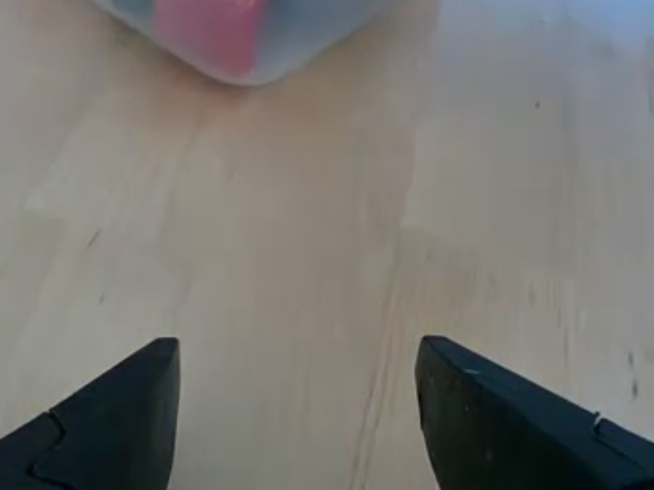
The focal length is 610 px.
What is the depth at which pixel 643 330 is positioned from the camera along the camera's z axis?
0.17 m

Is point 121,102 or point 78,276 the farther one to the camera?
point 121,102

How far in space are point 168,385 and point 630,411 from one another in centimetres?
11.1

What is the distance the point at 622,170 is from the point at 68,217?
163 millimetres

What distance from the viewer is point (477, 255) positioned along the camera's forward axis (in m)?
0.17

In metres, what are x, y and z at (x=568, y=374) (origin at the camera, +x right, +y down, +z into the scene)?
(0.056, 0.031, 0.153)

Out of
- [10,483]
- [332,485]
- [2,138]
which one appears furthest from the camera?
[2,138]

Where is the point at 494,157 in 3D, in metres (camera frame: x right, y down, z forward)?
(0.049, -0.026, 0.192)

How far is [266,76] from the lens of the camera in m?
0.18

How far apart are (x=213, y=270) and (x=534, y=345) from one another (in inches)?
3.13

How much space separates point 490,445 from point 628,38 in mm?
212

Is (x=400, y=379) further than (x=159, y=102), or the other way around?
(x=159, y=102)

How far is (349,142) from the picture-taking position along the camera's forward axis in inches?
7.19

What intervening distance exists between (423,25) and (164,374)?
0.17 meters

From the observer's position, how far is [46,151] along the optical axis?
157 millimetres

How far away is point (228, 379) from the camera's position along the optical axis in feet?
0.43

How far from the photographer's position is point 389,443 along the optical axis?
13.3 cm

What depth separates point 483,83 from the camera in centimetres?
21.1

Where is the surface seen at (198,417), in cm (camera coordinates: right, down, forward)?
(-2.7, 3.7, 12.6)

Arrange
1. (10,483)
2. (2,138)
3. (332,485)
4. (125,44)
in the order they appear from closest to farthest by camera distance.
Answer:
1. (10,483)
2. (332,485)
3. (2,138)
4. (125,44)

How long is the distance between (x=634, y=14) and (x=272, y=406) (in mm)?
214

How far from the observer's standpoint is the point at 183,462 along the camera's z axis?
4.71 inches

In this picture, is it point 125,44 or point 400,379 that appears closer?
point 400,379
